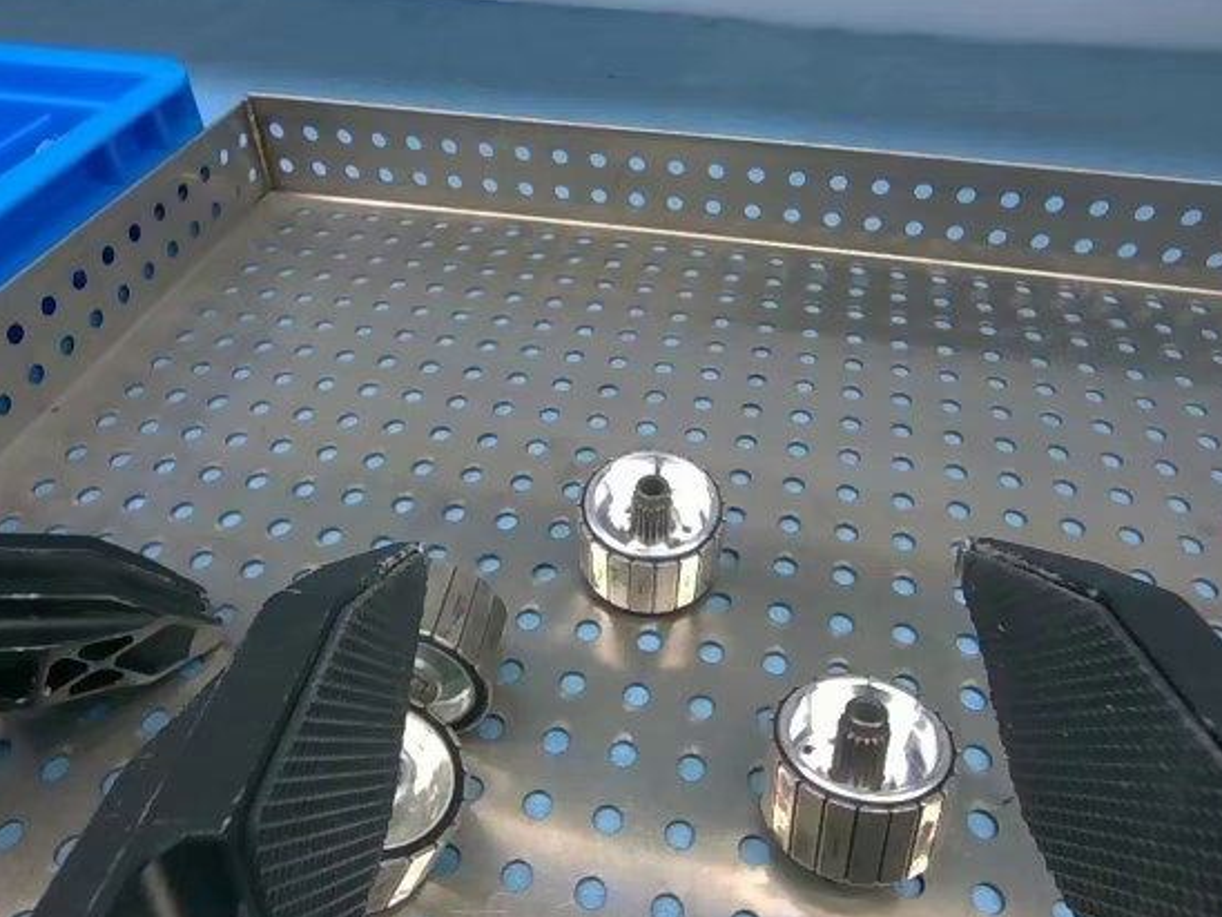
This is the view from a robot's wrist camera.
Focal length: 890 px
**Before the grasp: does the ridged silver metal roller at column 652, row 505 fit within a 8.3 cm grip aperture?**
yes

